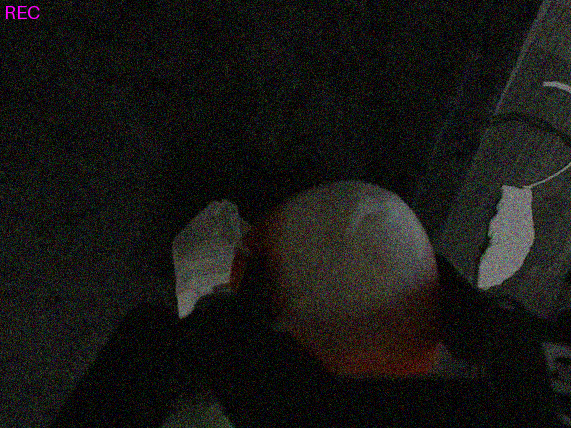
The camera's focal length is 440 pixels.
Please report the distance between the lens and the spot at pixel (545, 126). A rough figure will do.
138 centimetres.
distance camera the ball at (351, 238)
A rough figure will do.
15 centimetres.
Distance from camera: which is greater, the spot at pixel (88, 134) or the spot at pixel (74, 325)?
The spot at pixel (74, 325).
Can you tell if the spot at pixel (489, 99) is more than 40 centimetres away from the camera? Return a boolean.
False
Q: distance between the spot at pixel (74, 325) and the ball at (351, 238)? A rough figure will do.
12 centimetres.
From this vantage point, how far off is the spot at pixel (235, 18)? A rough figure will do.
15 centimetres.
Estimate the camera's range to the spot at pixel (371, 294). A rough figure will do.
15 centimetres.
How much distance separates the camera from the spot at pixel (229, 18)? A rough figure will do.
15 centimetres.
